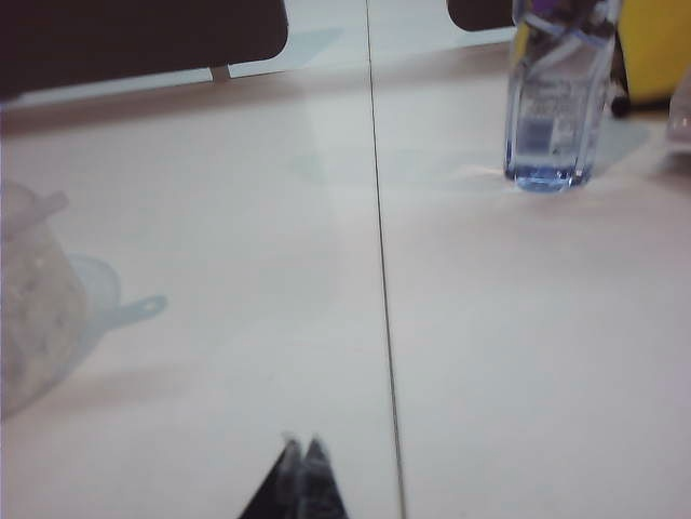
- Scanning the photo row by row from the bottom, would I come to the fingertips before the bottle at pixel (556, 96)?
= yes
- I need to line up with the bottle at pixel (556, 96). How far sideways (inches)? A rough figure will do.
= right 5
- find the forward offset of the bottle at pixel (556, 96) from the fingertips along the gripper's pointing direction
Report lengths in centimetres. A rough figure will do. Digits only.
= 27
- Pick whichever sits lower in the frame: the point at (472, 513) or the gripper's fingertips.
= the point at (472, 513)
